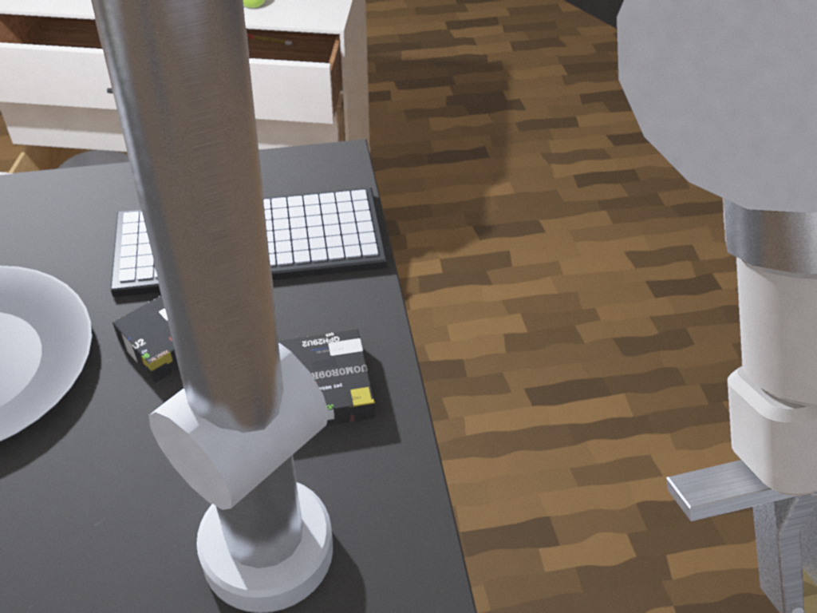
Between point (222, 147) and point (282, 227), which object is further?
point (282, 227)

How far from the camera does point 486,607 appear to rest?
172.0cm

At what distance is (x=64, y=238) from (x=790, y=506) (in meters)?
0.926

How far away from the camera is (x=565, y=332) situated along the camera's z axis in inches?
86.39

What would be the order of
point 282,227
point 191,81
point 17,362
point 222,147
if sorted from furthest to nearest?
1. point 282,227
2. point 17,362
3. point 222,147
4. point 191,81

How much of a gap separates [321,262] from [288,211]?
0.317ft

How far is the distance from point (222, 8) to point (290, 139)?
1543 mm

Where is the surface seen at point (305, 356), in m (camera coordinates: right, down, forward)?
(-0.102, 0.049, 0.905)

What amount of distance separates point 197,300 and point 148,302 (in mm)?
512

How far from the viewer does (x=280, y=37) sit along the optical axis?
203.3 cm

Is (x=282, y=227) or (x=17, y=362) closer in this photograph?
(x=17, y=362)

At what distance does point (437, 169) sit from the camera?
2616mm

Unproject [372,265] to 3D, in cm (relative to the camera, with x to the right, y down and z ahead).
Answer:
(-4.0, -4.6, 101.9)

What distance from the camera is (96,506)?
2.681 feet

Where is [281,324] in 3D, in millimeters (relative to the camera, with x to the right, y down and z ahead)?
(-135, 19, 968)

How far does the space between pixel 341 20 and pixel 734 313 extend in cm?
118.1

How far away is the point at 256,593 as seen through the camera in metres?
0.727

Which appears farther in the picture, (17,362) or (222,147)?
(17,362)

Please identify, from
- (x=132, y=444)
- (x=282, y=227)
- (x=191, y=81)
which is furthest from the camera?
(x=282, y=227)

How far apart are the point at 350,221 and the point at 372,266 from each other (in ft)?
0.228

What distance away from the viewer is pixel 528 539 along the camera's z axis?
1816 millimetres

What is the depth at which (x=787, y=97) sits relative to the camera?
0.237 metres

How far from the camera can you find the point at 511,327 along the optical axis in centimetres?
220.3
